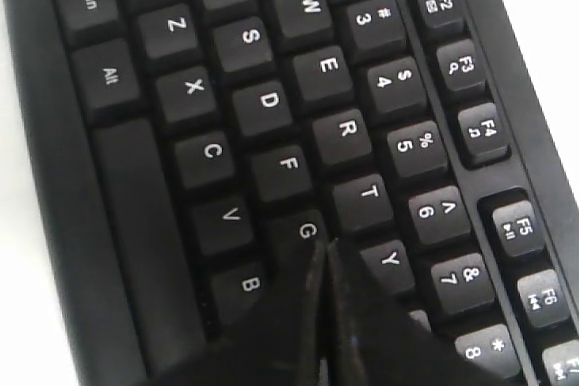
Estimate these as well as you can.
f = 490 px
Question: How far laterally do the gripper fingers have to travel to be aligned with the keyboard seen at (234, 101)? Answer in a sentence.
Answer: To line the gripper up with the keyboard, it needs to move 1.0 inches to the left.

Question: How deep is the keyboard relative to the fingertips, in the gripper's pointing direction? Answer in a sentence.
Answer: Measured along the approach axis, the fingertips are short of the keyboard by 1.4 inches.

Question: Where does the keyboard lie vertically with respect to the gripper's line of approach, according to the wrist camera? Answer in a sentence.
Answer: The up/down offset of the keyboard from the tool axis, in the gripper frame, is 1.6 inches up.

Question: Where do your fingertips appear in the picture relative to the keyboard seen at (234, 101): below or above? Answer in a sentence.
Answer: In the picture, the fingertips are below the keyboard seen at (234, 101).

